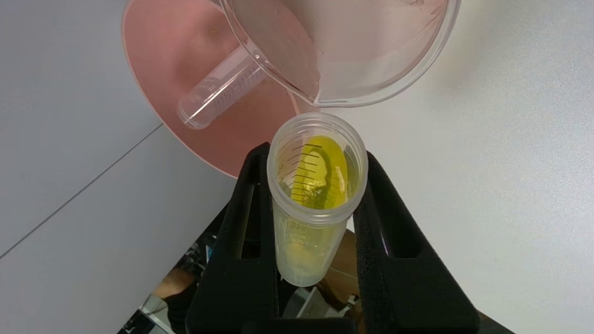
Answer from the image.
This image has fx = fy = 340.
The distance from the camera to the pink bowl located at 182,49 is 0.263 metres.
Seen from the camera, point 573,237 lies further off than point 508,19 by about 0.069 metres.
The distance between the lens and point 171,235 is 0.622 metres.
Of point 381,178 and point 66,48, the lower depth value goes to point 381,178.
The range from the camera to point 385,73 is 0.233 metres.
In camera coordinates, point 36,14 has a depth of 0.227 metres.
The pink bowl located at 182,49 and point 508,19 sit about 0.218 metres from each other.
